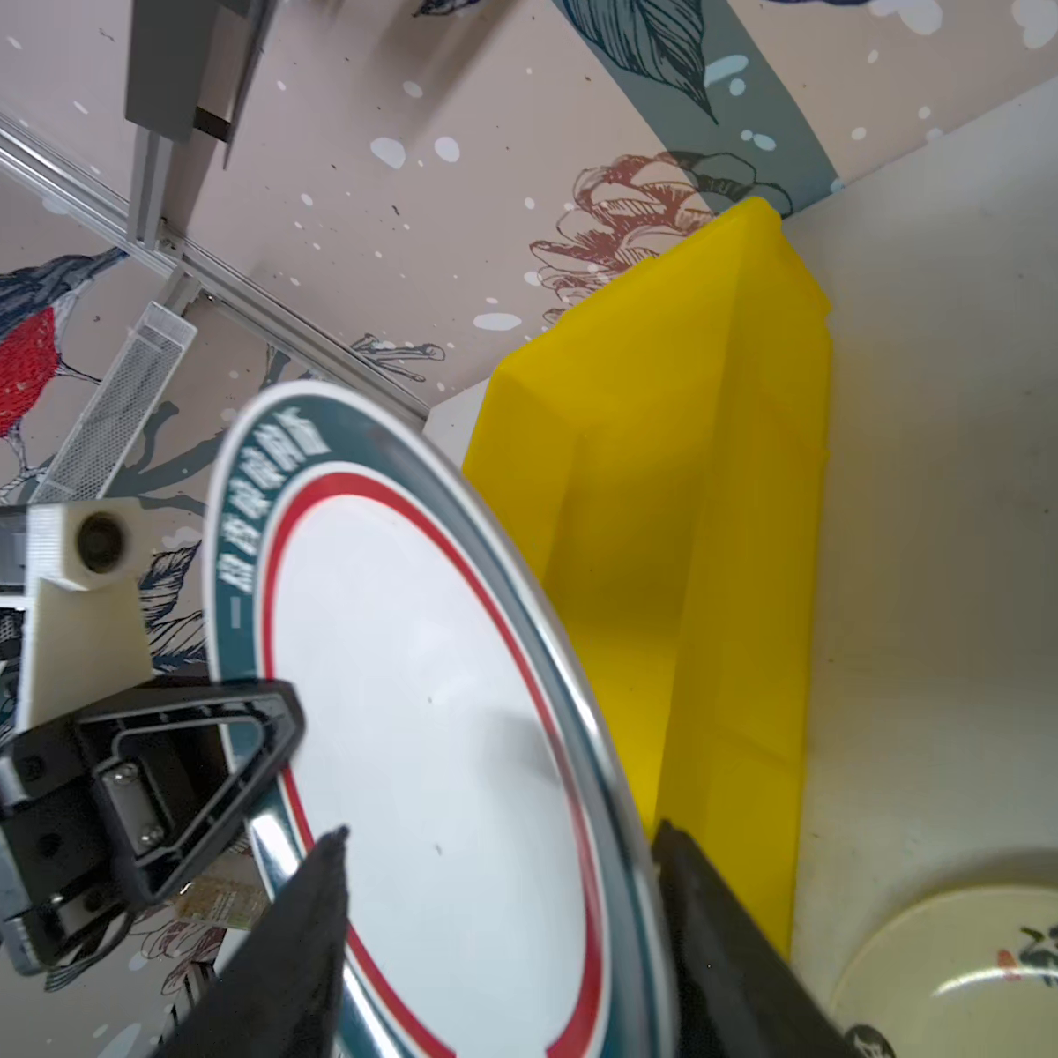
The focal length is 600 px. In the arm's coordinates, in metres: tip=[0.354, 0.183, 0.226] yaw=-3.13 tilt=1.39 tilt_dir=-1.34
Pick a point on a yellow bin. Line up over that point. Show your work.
Yellow bin: at (643, 465)
Going straight down, the gripper lands at: (992, 1022)
Error right in the image ≈ -0.054 m
Error up in the image ≈ 0.307 m
Image right, in the arm's axes = (cos(yaw), sin(yaw)) = (cos(-3.13), sin(-3.13)) = (-1.000, -0.012)
Image up, in the arm's axes = (-sin(yaw), cos(yaw)) = (0.012, -1.000)
Move = error right × image right + error up × image up = -0.054 × (-1.000, -0.012) + 0.307 × (0.012, -1.000) = (0.058, -0.306) m
New position = tip + move = (0.354, 0.183) + (0.058, -0.306) = (0.412, -0.123) m
Distance to move = √(0.058² + (-0.306)²) = 0.311 m
Lined up before moving (within 0.02 m)? 0.311 ≥ 0.02, so no
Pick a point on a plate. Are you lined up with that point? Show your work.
Plate: at (373, 597)
Going straight down, the gripper lands at: (992, 1022)
Error right in the image ≈ -0.029 m
Error up in the image ≈ 0.062 m
Image right, in the arm's axes = (cos(yaw), sin(yaw)) = (cos(-3.13), sin(-3.13)) = (-1.000, -0.012)
Image up, in the arm's axes = (-sin(yaw), cos(yaw)) = (0.012, -1.000)
Move = error right × image right + error up × image up = -0.029 × (-1.000, -0.012) + 0.062 × (0.012, -1.000) = (0.030, -0.062) m
New position = tip + move = (0.354, 0.183) + (0.030, -0.062) = (0.384, 0.121) m
Distance to move = √(0.030² + (-0.062)²) = 0.069 m
Lined up (within 0.02 m)? 0.069 ≥ 0.02, so no
